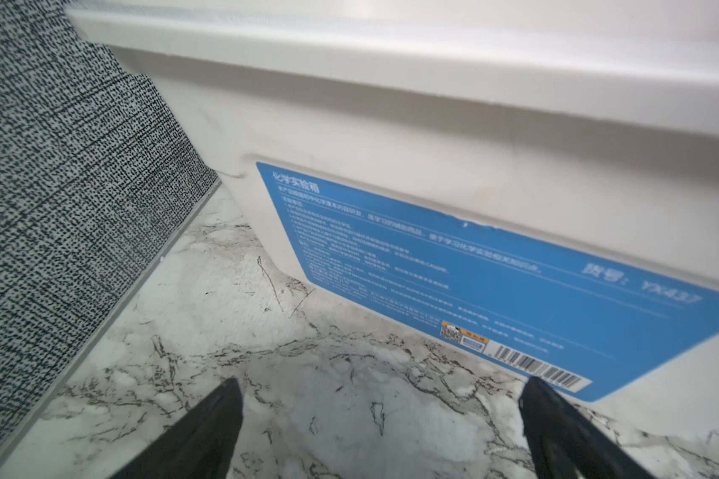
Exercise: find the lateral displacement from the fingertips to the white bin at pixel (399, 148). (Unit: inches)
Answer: right 0.3 in
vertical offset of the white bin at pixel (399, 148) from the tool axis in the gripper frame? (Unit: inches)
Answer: up 2.7 in
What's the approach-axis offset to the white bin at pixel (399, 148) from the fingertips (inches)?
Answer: 1.5 in
